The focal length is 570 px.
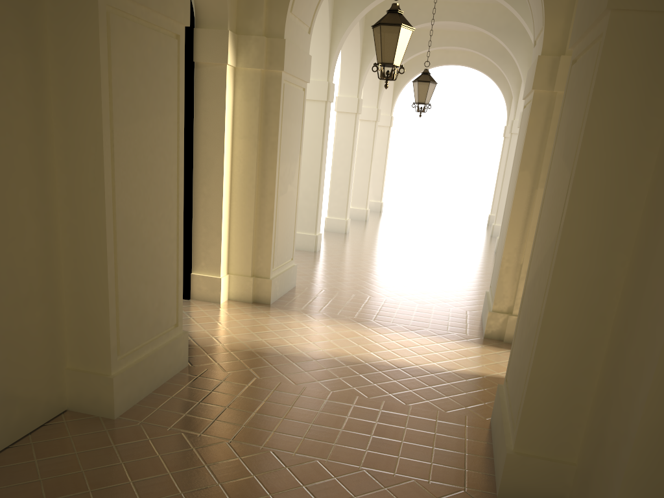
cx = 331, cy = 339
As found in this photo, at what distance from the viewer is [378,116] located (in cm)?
2040

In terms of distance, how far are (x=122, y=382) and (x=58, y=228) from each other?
149 centimetres

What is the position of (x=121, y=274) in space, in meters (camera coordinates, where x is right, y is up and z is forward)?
(-1.90, 0.59, 5.14)

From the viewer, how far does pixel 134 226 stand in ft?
17.1

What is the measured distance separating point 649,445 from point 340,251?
12.0 meters

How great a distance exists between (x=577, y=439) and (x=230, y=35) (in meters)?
7.08

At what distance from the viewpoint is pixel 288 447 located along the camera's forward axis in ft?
16.8

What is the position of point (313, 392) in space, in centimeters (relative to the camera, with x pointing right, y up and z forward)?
(-21, -59, 631)

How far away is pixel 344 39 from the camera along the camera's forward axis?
43.1 feet

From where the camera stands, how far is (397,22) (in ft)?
20.7

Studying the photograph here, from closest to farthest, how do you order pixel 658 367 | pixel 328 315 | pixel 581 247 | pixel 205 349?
pixel 658 367 → pixel 581 247 → pixel 205 349 → pixel 328 315

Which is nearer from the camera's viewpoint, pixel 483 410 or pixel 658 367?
pixel 658 367

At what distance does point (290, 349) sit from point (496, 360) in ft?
9.39

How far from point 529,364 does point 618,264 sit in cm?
99

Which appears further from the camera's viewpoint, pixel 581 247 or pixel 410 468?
pixel 410 468

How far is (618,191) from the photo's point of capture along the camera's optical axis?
12.6 ft

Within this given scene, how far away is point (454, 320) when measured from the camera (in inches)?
380

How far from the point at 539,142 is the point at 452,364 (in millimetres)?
3345

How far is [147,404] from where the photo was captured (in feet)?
18.6

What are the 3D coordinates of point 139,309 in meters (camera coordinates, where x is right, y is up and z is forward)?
(-1.88, 0.29, 5.53)

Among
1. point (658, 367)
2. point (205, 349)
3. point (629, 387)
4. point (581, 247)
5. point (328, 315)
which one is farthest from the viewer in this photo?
point (328, 315)

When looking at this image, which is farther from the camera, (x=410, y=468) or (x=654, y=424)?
(x=410, y=468)

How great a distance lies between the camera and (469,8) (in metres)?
15.5
